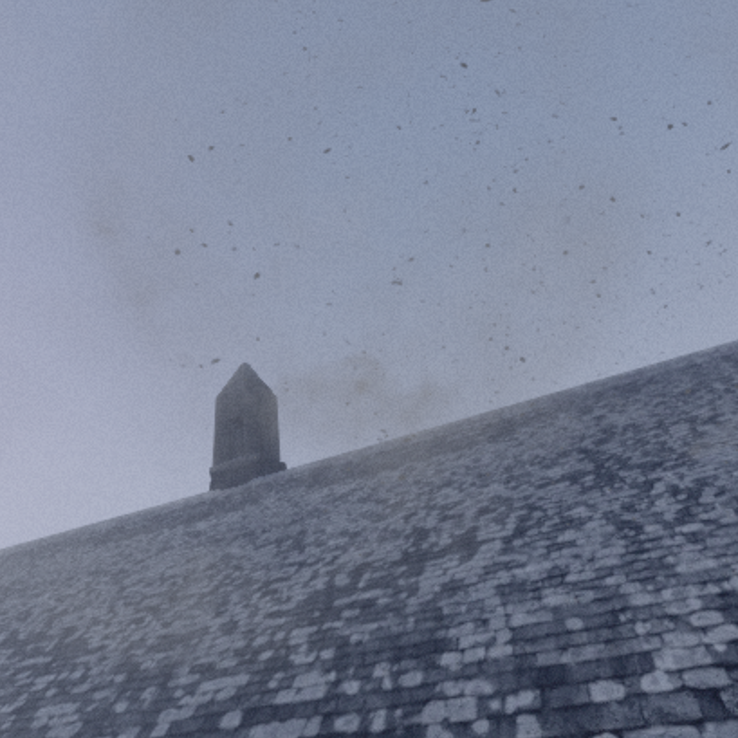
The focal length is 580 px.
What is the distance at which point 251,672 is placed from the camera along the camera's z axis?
9.40 metres

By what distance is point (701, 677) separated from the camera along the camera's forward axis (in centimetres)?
650

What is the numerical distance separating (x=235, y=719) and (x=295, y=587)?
2778 mm

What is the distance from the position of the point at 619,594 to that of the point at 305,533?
706cm

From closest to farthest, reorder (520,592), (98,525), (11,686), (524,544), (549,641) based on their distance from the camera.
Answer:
(549,641) → (520,592) → (524,544) → (11,686) → (98,525)

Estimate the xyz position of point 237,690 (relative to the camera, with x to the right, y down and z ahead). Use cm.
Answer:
(-197, 469, 914)

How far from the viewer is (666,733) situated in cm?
613

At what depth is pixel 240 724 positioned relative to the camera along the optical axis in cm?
848

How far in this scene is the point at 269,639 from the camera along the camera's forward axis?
10.0 m

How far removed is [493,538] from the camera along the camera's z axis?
1008 cm

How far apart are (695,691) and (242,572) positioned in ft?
28.5

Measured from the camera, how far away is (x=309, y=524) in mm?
13549

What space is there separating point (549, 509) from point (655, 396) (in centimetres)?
421

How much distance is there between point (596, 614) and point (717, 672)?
1476 millimetres

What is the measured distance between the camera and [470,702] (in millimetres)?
7339

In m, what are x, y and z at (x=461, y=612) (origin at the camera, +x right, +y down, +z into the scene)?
(1.29, 3.41, 8.73)

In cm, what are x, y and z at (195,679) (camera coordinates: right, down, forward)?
(-279, 489, 982)

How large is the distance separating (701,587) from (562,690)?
215 centimetres

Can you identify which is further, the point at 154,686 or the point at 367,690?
the point at 154,686

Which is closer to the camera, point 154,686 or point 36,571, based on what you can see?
point 154,686

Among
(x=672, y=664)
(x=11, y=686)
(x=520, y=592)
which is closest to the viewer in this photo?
(x=672, y=664)

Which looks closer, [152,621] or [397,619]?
[397,619]

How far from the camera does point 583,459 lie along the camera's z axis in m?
11.3
